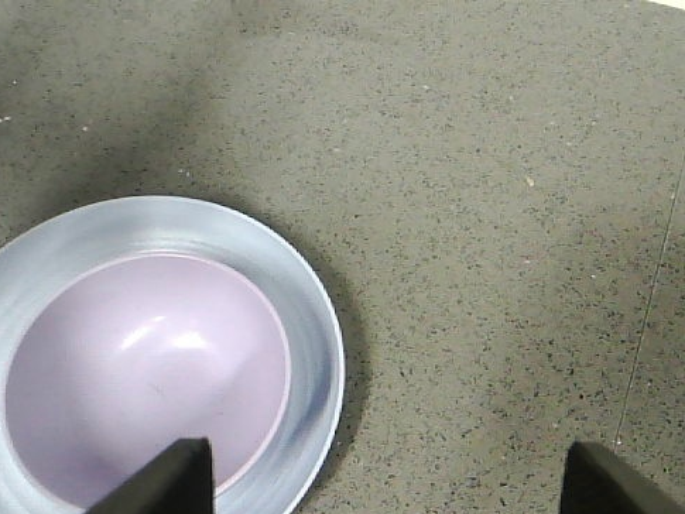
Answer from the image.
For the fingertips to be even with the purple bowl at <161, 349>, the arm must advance 247 mm.
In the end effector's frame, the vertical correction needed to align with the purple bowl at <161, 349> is 81 mm down.
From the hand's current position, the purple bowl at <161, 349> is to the left.
